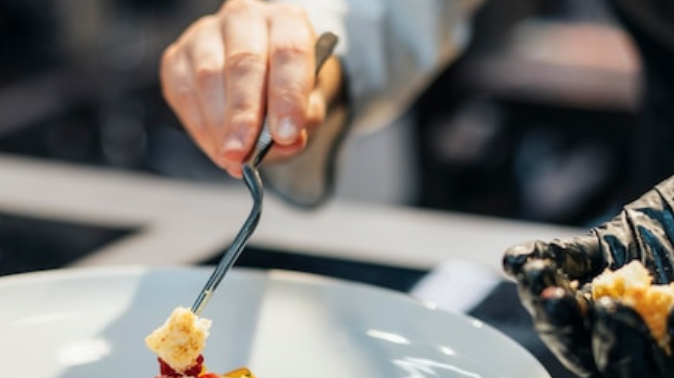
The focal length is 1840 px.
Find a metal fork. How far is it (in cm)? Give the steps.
Position in the image: (254, 188)
Edges: (197, 313), (326, 32)
Span in pixels = √((326 − 197)² + (313 − 32)²) = 309 px
Real span ≈ 14.4 cm
Distance = focal length × real span / span in pixels = 1840 × 14.4 / 309 = 85.7 cm
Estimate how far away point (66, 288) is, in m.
0.859
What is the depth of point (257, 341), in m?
0.855
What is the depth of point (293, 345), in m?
0.851
